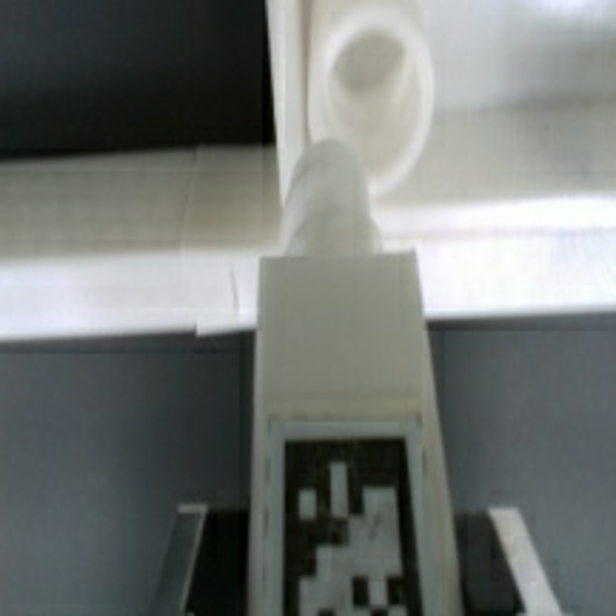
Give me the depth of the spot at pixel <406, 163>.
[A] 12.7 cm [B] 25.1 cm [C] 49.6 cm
[A] 12.7 cm
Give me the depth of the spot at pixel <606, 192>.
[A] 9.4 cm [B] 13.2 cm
[B] 13.2 cm
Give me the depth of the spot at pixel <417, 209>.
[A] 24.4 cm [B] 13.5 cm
[B] 13.5 cm
